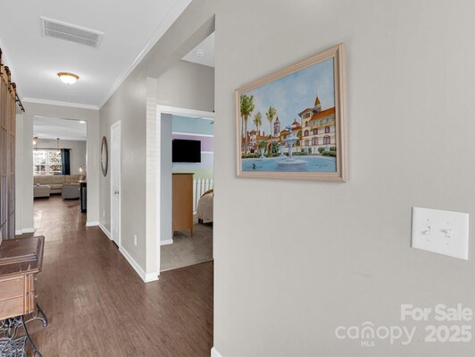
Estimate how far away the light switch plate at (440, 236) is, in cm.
73.4
